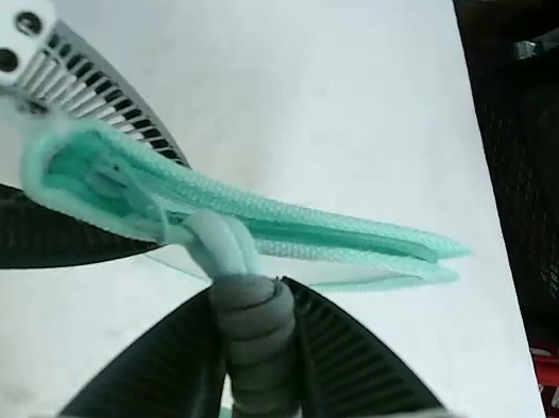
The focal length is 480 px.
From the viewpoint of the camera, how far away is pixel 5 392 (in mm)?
277

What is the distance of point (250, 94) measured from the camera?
0.36 meters

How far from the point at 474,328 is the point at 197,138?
31.2 cm

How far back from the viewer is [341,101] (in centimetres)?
40.0

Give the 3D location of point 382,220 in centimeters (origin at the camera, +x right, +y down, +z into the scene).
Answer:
(8.8, 1.0, 40.9)

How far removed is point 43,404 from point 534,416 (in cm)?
45.0

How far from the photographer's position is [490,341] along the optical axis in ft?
1.50

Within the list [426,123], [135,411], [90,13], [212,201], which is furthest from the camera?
[426,123]

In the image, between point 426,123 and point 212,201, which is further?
point 426,123

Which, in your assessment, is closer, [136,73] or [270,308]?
[270,308]

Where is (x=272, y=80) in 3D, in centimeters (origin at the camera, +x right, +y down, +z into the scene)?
(-0.5, -10.0, 37.2)

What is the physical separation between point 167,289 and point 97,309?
0.04m

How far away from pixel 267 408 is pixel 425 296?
1.147 ft

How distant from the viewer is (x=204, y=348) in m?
0.10

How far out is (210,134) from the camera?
346mm

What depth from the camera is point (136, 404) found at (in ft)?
0.28

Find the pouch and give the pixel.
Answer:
(293,231)

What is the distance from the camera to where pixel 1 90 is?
125 mm
